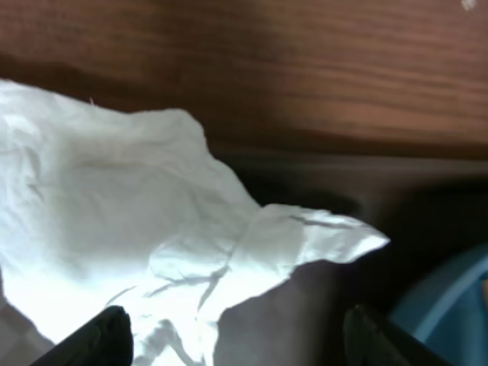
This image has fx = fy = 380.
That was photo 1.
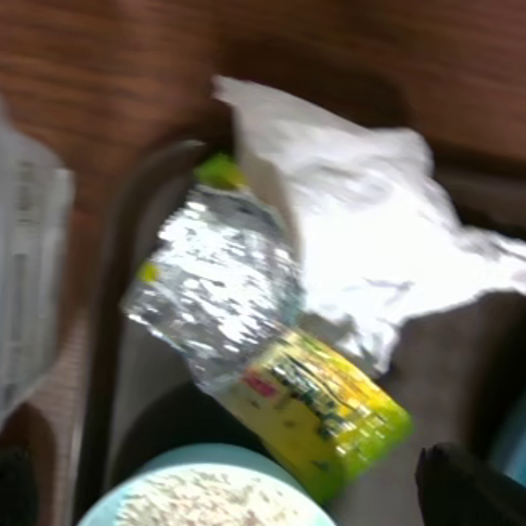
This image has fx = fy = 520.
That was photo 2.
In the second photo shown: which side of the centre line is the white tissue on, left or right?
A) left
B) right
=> B
